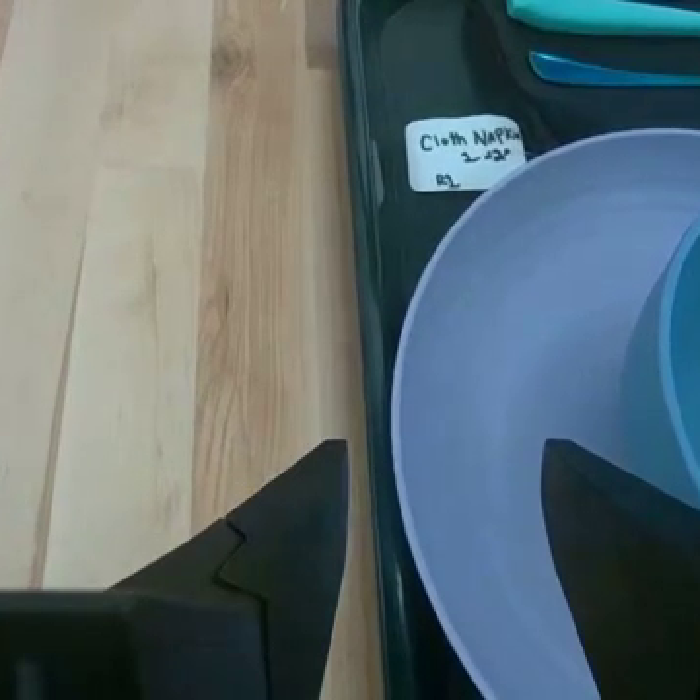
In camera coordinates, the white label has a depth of 27 cm.
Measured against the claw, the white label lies right.
